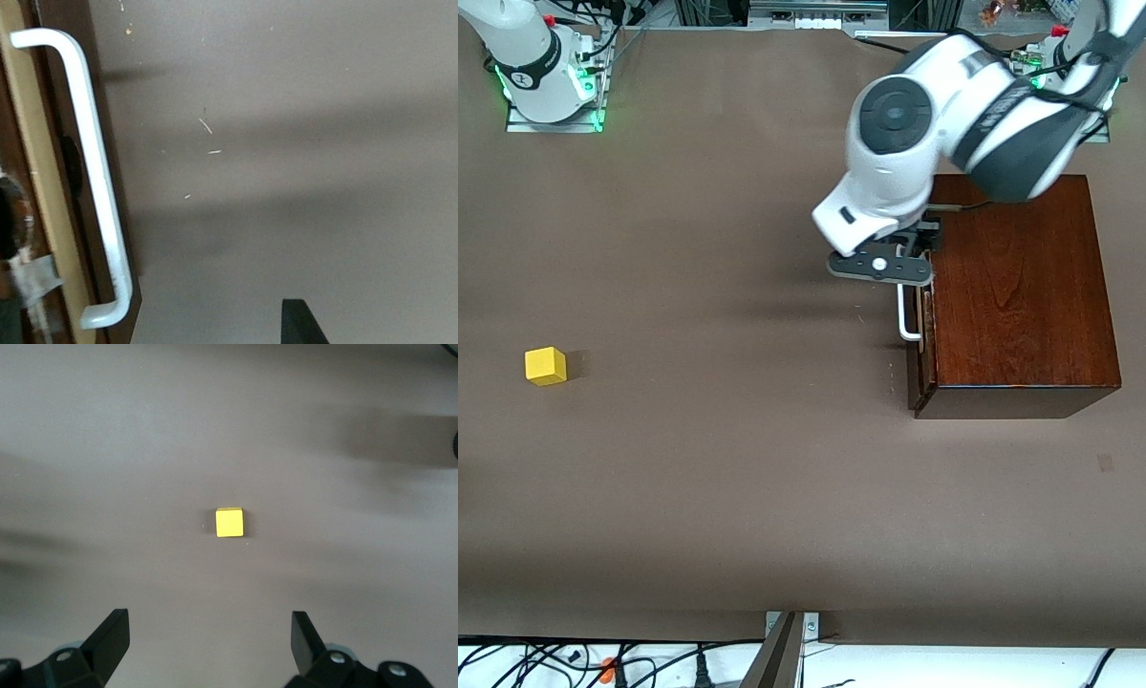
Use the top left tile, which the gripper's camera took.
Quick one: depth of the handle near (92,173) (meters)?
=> 0.234
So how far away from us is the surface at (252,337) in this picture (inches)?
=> 17.5
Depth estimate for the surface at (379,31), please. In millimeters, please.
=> 357
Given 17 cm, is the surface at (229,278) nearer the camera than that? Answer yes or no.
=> no
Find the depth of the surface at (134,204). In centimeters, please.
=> 39.7
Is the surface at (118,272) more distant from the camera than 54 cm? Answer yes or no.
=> no
